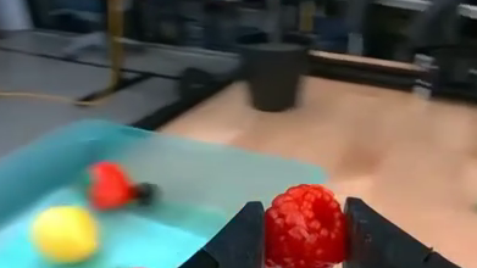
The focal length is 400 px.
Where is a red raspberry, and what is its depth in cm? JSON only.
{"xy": [304, 216], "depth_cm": 9.7}
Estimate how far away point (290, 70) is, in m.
0.57
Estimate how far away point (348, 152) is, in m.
0.49
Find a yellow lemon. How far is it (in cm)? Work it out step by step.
Location: (65, 228)
Endpoints: (65, 206), (65, 262)
Size in pixels = 262 - 206 = 56 px
True size ≈ 4.3 cm
Distance from the camera = focal length · true size / size in pixels = 400 · 4.3 / 56 = 30.7 cm
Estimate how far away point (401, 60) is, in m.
1.03
